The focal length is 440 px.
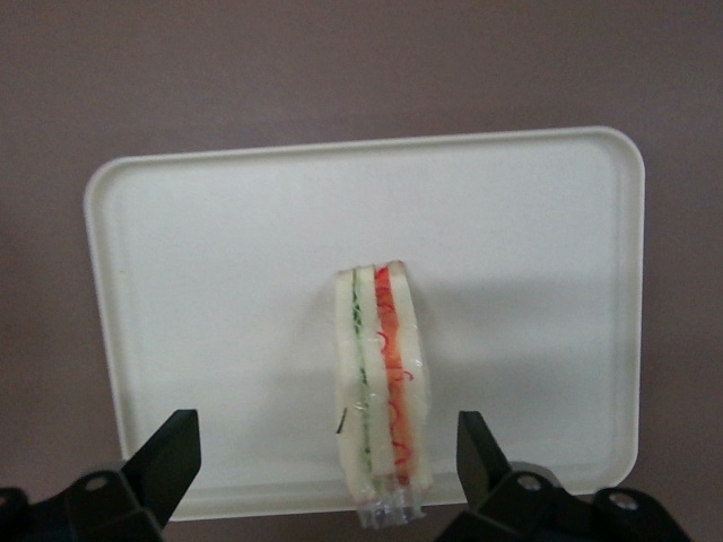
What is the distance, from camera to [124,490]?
0.103 metres

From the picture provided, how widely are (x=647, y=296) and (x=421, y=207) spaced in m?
0.177

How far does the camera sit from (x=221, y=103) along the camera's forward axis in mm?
297

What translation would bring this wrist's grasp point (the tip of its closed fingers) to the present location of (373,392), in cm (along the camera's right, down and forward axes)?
(1.7, 1.6, 9.6)

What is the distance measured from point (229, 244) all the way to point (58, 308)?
0.446 feet

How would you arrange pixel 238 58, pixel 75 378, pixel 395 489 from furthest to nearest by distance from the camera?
pixel 75 378
pixel 238 58
pixel 395 489

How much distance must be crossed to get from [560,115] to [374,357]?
0.207 m

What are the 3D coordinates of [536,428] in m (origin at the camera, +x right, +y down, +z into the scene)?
(0.129, 0.114, 0.328)

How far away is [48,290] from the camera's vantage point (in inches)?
12.35

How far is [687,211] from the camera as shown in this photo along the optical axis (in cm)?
30.7

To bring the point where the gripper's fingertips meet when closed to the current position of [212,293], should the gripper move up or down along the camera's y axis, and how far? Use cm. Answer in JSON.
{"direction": "up", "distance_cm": 4.1}

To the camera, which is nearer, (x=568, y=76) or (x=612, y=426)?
(x=568, y=76)

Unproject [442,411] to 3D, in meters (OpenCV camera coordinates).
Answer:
(0.058, 0.100, 0.325)

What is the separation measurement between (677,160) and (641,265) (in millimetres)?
76

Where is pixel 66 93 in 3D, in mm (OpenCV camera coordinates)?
(-203, -125, 295)

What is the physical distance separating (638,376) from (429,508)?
0.186 m

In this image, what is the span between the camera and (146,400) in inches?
12.70

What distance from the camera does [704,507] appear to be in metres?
0.337

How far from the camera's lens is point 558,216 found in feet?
1.005

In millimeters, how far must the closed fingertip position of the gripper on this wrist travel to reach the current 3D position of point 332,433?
177

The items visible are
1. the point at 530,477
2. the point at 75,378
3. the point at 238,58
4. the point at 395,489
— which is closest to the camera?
the point at 530,477

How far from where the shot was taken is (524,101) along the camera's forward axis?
0.974 ft

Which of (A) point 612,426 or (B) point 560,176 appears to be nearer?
(B) point 560,176

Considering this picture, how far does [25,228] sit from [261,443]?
8.98 inches

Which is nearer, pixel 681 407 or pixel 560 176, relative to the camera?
pixel 560 176

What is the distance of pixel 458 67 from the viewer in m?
0.294

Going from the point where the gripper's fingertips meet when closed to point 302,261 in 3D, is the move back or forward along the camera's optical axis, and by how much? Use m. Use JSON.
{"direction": "forward", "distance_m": 0.146}
